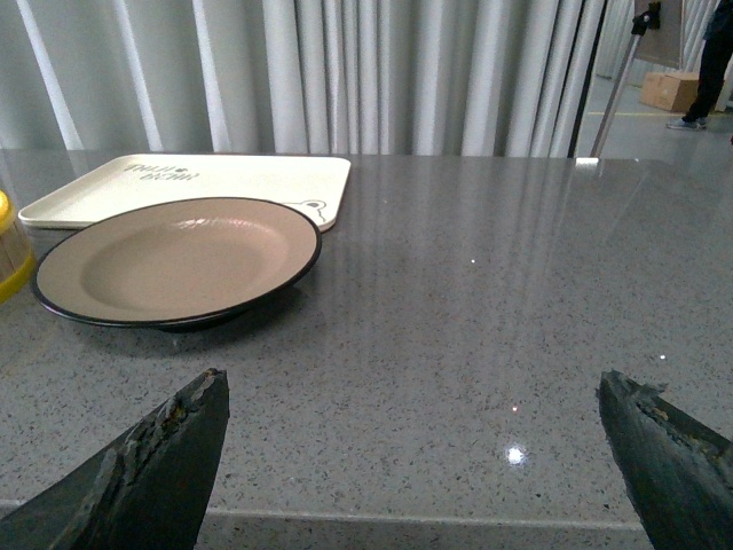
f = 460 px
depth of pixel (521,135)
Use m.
0.787

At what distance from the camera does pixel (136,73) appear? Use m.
0.748

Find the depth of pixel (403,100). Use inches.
30.1

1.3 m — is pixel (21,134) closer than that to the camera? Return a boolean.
True

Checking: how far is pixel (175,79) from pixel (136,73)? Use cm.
6.0

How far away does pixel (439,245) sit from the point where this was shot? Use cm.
50.1

